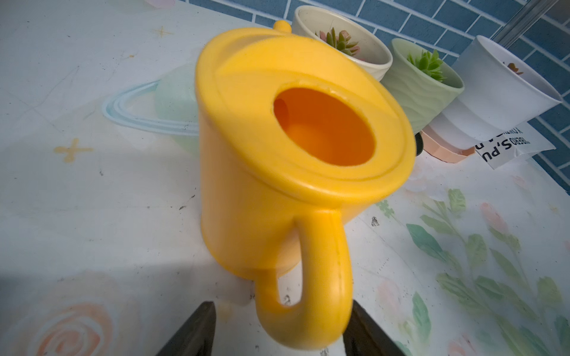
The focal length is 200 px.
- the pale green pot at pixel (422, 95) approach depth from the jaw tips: 184 millimetres
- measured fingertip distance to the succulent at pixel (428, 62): 294 millimetres
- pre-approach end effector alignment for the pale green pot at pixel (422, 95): 163 millimetres to the right / 76 millimetres up
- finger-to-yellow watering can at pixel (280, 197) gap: 59 millimetres
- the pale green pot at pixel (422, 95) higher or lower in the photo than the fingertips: higher
